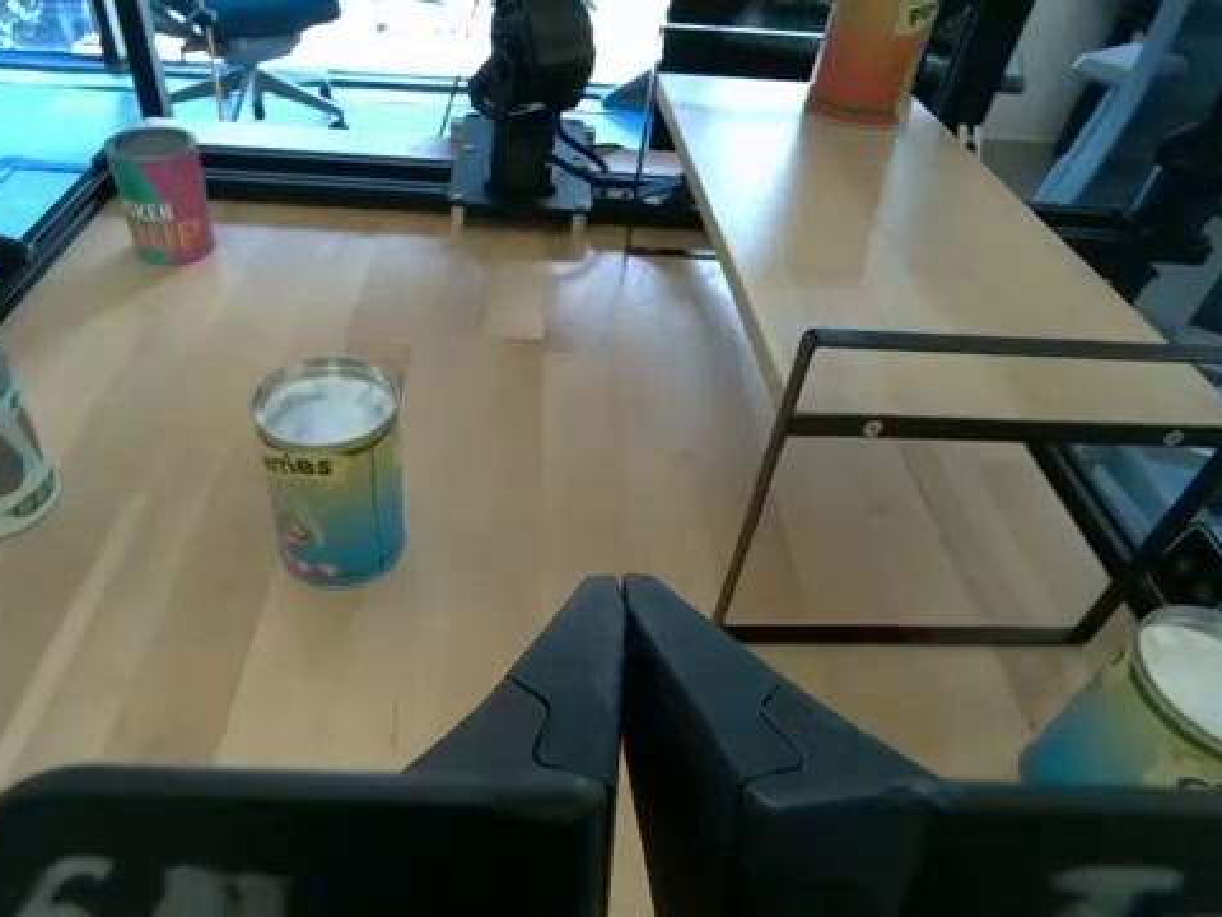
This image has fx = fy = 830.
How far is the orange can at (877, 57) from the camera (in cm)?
57.4
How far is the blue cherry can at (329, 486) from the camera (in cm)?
42.0
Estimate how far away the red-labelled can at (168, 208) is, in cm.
60.8
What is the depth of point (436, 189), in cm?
74.7
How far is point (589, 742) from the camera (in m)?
0.06
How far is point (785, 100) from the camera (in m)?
0.60
